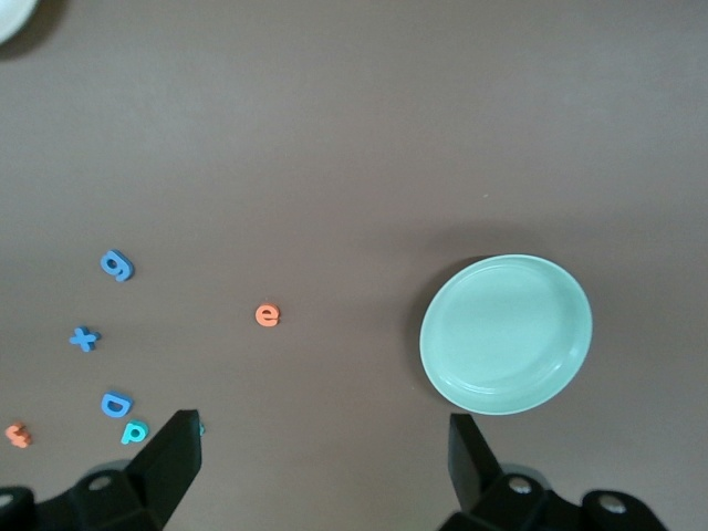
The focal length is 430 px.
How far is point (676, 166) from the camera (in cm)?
46.3
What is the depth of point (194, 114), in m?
0.433
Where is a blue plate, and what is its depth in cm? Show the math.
Location: (507, 329)
Edge pixels: (420, 334), (591, 334)
Size in the image = 591 - 420 = 171 px
Actual size ~ 19.6 cm
Depth = focal length * actual size / size in the image = 430 * 19.6 / 171 = 49.3 cm
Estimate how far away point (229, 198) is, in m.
0.457
